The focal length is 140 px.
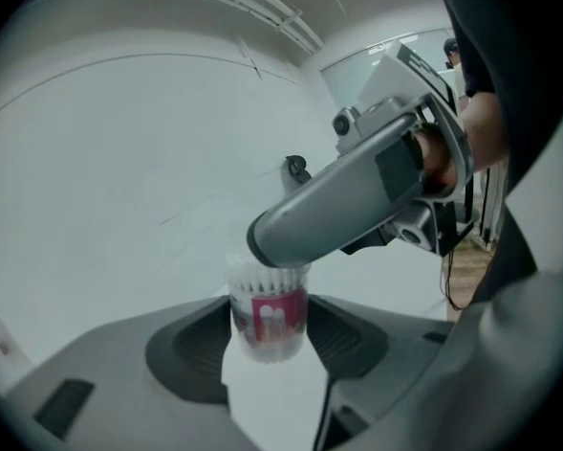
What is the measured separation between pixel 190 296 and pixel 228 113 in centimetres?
112.6

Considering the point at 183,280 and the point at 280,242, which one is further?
the point at 183,280

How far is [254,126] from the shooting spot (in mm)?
948

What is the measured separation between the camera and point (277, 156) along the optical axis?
1117 mm

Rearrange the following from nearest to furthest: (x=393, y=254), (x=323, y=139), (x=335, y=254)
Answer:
1. (x=393, y=254)
2. (x=335, y=254)
3. (x=323, y=139)

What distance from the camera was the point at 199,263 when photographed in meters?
0.635

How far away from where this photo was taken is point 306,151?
4.819 ft

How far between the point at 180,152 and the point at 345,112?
2.569ft

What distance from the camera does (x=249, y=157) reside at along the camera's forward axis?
0.900 meters

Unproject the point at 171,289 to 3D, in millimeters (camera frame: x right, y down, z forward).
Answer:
(-498, 296, 521)

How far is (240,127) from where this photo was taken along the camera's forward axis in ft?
2.798

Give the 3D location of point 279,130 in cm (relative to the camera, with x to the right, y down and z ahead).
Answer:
(-0.7, -85.1, 116.1)

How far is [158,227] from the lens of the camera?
50.5 centimetres

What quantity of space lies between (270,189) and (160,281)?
869mm

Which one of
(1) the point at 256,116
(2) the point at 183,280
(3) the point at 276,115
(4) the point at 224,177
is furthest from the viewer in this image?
(3) the point at 276,115

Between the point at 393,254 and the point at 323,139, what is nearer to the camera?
the point at 393,254

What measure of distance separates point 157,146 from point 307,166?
1.307 m

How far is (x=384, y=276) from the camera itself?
29.1 cm

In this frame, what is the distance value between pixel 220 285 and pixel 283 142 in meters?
1.226

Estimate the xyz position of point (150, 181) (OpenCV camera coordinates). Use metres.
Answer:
(-0.575, -0.198, 0.480)

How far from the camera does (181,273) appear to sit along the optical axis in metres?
0.564

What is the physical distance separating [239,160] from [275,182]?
33.3 centimetres

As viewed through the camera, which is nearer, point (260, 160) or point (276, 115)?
point (260, 160)
